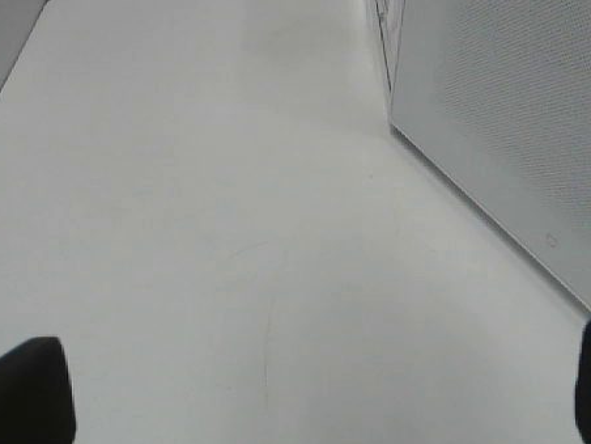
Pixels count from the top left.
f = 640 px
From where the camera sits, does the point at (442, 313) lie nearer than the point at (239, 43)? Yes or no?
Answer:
yes
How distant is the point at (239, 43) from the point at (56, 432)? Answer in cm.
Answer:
57.7
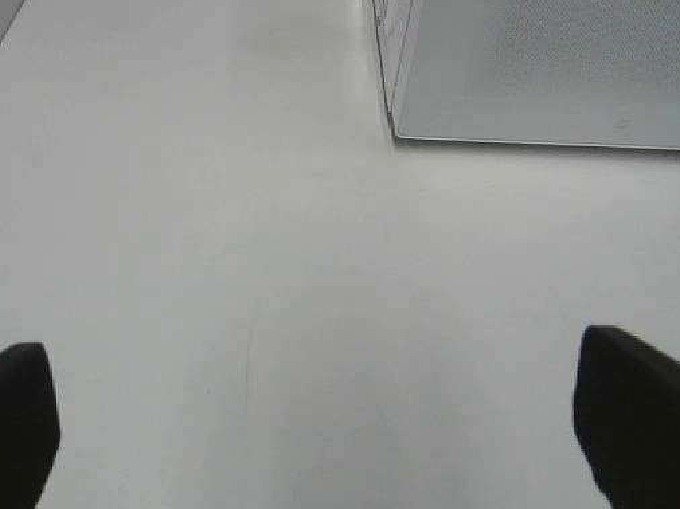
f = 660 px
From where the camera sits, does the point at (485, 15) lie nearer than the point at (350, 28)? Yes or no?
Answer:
yes
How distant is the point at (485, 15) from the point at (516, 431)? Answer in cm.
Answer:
25.5
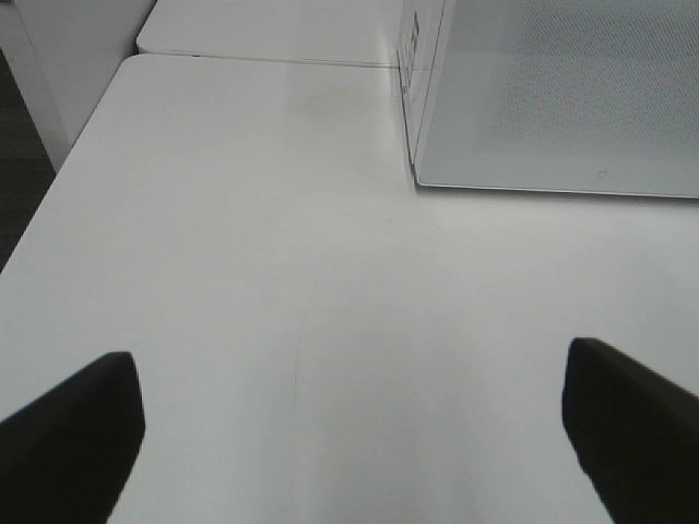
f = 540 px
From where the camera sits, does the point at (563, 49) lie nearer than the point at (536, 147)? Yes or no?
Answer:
yes
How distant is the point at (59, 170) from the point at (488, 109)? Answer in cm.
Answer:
42.5
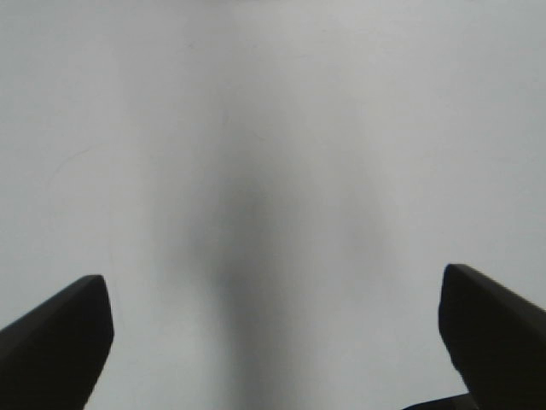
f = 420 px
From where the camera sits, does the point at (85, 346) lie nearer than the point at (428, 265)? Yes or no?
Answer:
yes
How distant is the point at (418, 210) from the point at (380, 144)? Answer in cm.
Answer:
5.5
